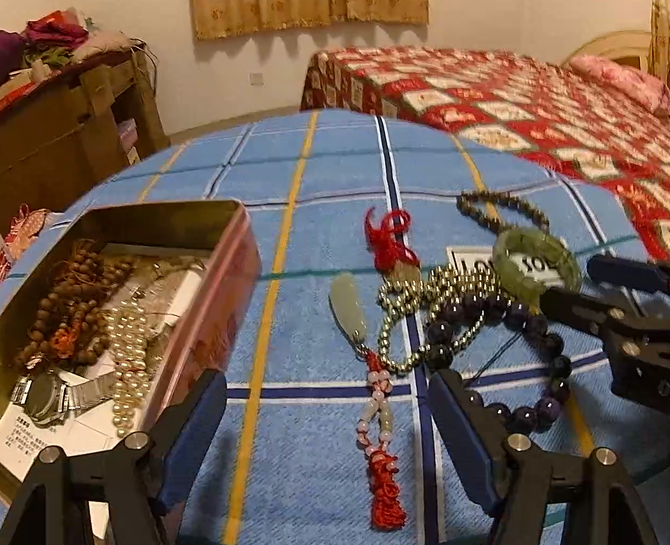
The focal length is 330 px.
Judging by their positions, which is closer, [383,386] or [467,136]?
[383,386]

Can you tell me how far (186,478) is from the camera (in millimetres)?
67

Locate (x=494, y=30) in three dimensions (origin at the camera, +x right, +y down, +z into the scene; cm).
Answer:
(122.4, -185.8, 180.8)

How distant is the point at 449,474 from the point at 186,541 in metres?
0.115

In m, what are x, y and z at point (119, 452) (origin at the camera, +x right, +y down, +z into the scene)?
(-0.052, 0.043, 0.059)

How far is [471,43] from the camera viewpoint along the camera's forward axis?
189.3 cm

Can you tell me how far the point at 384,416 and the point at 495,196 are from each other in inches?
7.66

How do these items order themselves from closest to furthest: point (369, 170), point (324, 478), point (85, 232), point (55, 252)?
point (324, 478) → point (55, 252) → point (85, 232) → point (369, 170)

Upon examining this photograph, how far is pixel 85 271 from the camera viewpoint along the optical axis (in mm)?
179

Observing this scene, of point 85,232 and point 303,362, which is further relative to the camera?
point 85,232

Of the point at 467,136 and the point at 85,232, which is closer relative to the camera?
the point at 85,232

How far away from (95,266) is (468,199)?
0.284m

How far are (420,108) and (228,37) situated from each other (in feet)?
5.830

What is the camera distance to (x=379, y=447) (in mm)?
123

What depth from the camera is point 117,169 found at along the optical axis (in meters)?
1.051

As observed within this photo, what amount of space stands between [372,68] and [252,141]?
1.877 ft

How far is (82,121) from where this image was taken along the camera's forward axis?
759 mm

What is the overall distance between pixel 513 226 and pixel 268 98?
2156mm

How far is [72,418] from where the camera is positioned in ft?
0.417

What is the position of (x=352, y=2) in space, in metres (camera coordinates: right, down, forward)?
(0.117, -1.626, 1.502)

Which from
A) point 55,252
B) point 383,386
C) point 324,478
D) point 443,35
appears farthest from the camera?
point 443,35

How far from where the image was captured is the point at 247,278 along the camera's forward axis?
0.185m

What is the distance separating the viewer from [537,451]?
61 millimetres
